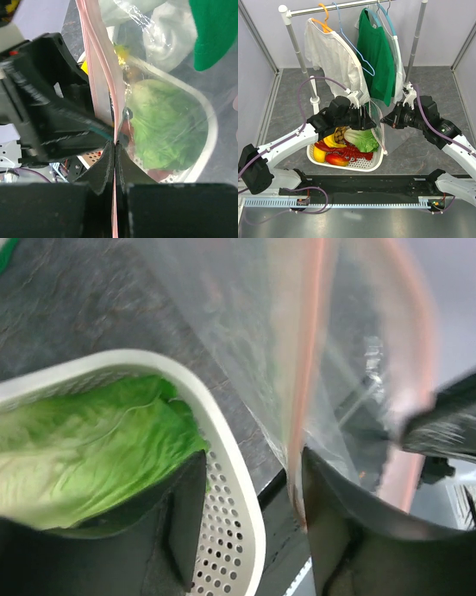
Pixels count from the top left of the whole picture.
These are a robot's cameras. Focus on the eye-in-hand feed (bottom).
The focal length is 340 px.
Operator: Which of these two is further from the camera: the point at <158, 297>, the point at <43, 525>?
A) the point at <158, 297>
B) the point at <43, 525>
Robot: A) the point at <158, 297>
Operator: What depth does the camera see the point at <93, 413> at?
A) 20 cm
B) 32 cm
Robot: A) 20 cm
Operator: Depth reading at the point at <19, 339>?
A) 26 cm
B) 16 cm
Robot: A) 26 cm
